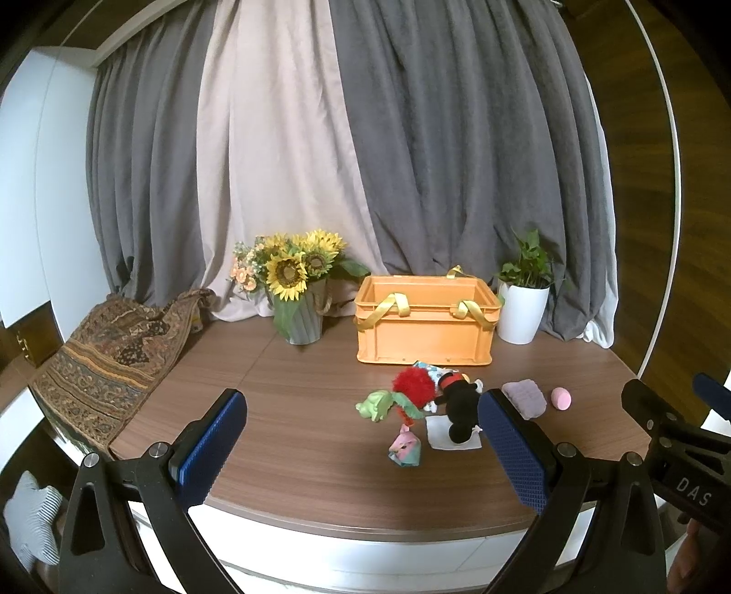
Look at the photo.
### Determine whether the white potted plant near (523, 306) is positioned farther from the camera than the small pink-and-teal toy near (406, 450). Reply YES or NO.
YES.

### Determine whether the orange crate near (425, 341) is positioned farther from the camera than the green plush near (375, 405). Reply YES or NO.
YES.

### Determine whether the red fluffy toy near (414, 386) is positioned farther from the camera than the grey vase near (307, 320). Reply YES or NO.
NO.

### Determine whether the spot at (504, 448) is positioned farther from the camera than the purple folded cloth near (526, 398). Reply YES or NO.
NO.

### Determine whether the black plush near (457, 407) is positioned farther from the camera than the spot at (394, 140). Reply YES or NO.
NO.

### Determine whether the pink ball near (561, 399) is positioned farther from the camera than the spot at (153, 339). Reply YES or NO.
NO.

